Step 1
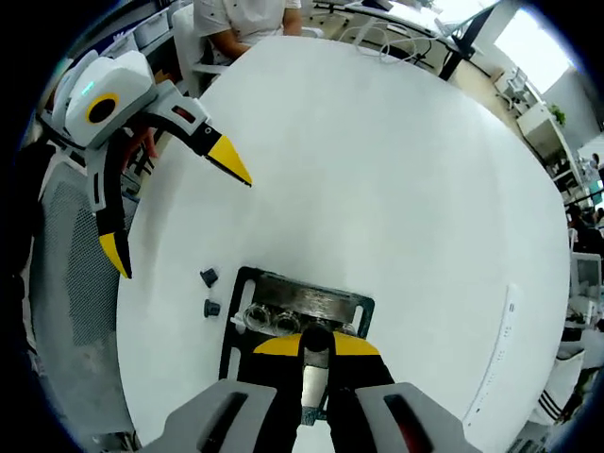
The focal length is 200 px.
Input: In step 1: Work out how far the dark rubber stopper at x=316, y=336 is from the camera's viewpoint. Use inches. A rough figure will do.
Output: 5
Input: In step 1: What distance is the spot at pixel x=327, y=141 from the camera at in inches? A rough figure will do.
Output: 9
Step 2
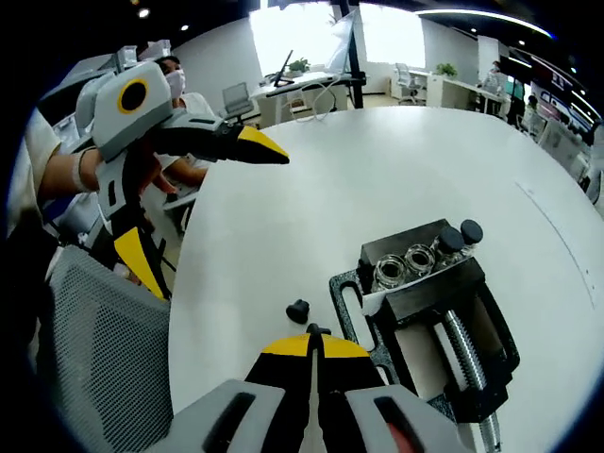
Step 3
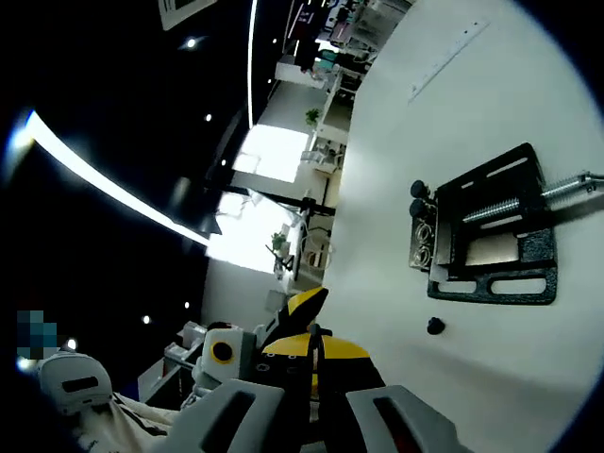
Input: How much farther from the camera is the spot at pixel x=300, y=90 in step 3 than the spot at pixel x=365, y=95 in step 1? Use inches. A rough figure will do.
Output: 149
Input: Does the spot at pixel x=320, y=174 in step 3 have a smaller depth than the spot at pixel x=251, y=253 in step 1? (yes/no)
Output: No
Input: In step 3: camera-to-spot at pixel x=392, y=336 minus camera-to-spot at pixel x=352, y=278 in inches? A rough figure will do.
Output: -8
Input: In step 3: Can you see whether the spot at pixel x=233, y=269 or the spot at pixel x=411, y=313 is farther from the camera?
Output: spot at pixel x=233, y=269
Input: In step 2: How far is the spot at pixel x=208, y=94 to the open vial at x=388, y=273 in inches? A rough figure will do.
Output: 154
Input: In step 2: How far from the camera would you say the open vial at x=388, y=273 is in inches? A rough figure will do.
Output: 5
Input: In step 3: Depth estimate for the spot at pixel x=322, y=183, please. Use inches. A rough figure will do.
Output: 163
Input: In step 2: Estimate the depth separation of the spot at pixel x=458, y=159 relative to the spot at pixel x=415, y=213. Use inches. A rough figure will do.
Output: 2
